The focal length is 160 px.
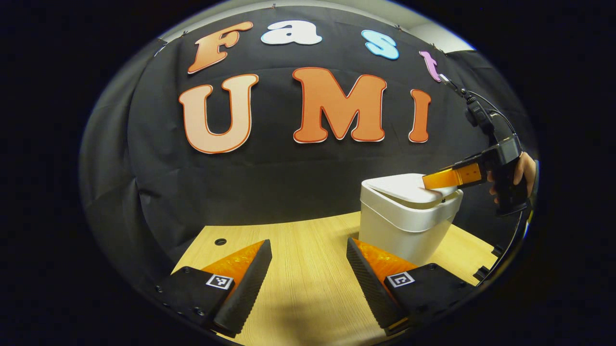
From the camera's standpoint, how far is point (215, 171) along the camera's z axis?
48.7cm

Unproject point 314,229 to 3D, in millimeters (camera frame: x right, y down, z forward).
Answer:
(31, 252, 610)

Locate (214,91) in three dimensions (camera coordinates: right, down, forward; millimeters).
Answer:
(-310, -324, 374)

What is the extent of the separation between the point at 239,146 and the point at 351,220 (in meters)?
0.572

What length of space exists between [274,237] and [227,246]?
195mm

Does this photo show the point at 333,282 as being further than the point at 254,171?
No

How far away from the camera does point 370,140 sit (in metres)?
0.561

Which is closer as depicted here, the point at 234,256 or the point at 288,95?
the point at 234,256

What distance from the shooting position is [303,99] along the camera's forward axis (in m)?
0.453

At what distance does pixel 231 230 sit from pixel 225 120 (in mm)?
509

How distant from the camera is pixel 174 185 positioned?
44.5 cm

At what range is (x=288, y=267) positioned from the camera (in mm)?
398

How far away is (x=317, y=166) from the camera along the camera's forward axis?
0.567 m

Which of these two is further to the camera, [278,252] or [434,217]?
[278,252]

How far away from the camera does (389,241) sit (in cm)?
25.8

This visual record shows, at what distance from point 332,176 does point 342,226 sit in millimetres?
254

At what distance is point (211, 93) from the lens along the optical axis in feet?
1.226
